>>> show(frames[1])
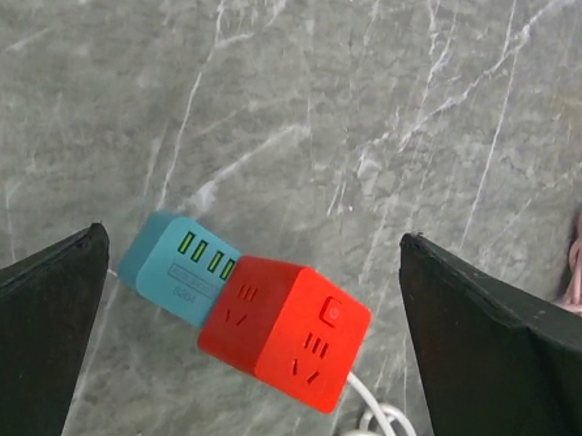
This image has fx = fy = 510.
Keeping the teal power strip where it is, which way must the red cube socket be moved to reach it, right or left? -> left
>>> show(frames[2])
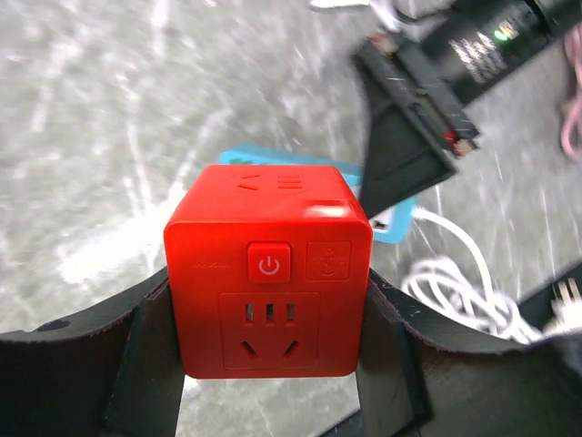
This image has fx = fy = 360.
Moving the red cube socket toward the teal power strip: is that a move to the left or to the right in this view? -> right
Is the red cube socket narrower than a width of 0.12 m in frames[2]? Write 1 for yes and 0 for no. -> 1
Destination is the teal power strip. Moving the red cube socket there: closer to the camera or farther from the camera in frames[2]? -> farther
